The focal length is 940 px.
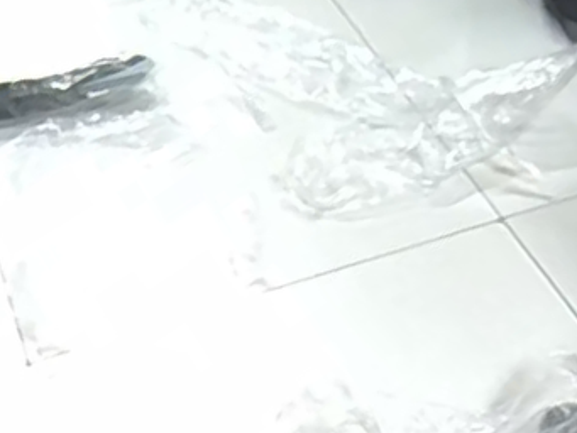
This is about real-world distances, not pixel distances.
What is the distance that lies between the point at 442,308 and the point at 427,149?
0.767 ft

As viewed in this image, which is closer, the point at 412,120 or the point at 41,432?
the point at 41,432

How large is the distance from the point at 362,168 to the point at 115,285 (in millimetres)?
336

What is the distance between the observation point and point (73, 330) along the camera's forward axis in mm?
1021

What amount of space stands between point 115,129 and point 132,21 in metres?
0.210

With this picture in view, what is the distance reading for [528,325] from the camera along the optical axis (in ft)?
3.480

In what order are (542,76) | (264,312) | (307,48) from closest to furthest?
(264,312), (542,76), (307,48)

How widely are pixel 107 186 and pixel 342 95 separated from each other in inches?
13.40

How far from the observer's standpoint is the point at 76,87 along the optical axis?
117.3 centimetres

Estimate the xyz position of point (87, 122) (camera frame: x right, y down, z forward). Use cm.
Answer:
(-26.2, -12.3, 121.9)

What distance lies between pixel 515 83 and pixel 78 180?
0.545 m

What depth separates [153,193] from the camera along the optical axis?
44.99 inches

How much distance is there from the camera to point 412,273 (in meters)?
1.094

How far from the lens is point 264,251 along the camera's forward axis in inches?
42.52

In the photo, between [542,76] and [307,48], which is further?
[307,48]

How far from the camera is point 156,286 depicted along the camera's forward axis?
1.054 meters

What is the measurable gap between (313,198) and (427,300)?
0.190m

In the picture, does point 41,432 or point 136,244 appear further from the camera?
point 136,244

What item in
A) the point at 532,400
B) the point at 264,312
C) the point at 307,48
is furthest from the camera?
the point at 307,48

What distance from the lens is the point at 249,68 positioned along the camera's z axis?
128.7cm

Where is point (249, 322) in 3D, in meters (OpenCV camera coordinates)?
(-0.042, 0.115, 1.019)

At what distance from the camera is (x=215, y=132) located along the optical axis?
3.979 ft

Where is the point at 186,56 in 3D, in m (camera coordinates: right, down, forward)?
(-0.140, -0.220, 1.304)
